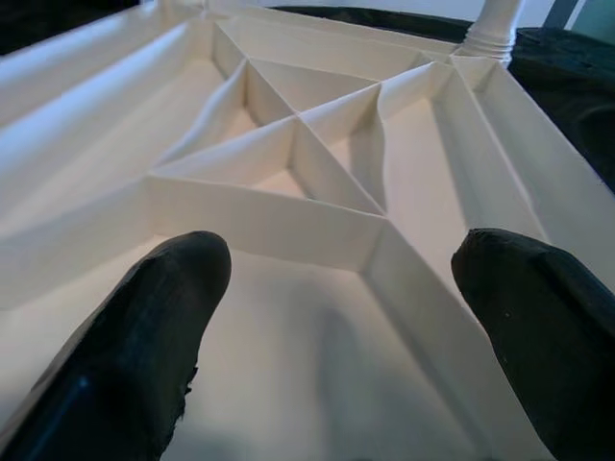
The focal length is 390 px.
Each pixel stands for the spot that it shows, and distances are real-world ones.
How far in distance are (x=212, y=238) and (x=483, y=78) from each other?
1.027 ft

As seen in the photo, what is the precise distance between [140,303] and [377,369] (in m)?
0.09

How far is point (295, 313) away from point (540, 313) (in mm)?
85

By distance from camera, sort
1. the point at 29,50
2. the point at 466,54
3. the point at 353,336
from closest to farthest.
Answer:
the point at 353,336
the point at 29,50
the point at 466,54

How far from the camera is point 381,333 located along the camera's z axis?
0.14m

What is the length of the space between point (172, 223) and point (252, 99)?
0.12m

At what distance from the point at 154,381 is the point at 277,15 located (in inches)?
12.37

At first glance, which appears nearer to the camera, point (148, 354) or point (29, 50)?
point (148, 354)

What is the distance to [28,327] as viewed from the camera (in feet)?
0.38

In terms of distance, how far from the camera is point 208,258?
8.8 centimetres

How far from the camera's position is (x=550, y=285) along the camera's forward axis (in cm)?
6.8

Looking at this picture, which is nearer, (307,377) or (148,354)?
(148,354)

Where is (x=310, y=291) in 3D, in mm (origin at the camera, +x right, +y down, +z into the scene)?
(-1, 24, 147)

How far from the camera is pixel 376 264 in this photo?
15.0cm

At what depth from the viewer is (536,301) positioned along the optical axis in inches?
2.81

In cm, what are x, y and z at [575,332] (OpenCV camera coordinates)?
(4.2, 1.7, 6.2)

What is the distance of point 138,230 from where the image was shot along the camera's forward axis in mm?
143

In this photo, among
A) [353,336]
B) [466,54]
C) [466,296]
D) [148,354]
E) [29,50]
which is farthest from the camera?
[466,54]

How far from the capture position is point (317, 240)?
0.484 feet

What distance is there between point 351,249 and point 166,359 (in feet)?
0.30

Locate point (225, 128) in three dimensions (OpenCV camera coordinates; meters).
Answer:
(-0.050, -0.057, 0.218)

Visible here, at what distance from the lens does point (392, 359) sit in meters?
0.13

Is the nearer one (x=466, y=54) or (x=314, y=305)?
(x=314, y=305)
